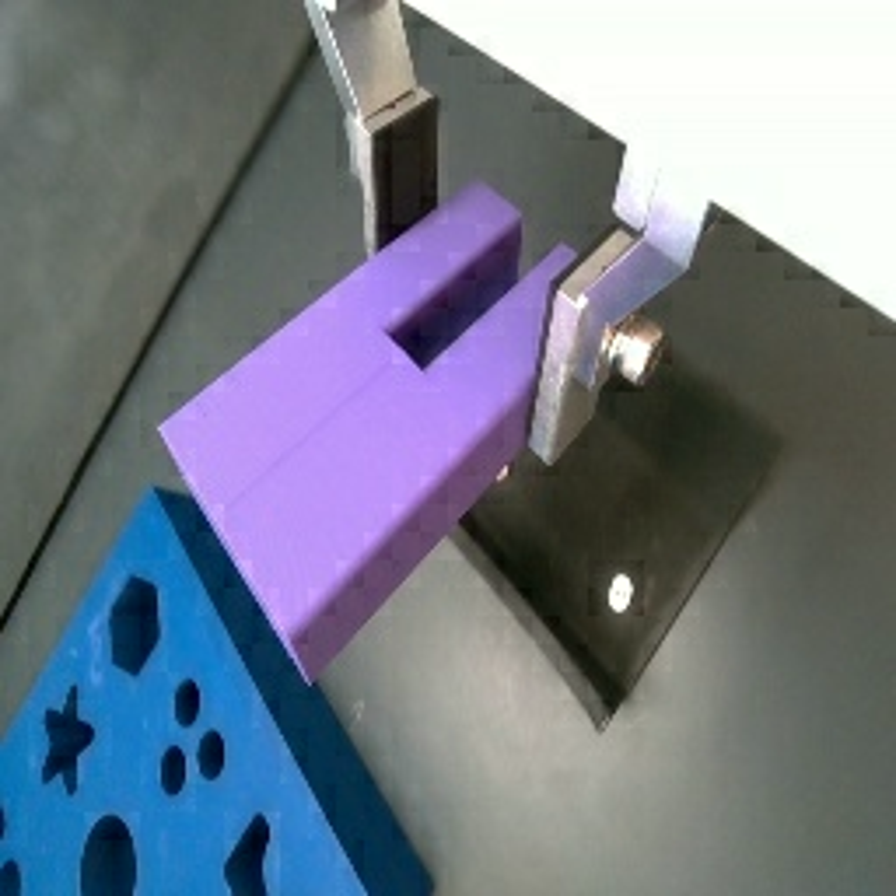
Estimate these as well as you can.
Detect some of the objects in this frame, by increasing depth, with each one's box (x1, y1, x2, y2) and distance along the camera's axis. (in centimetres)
black metal plate: [466, 357, 777, 714]; 25.9 cm
blue shape sorter board: [0, 490, 430, 896]; 28.9 cm

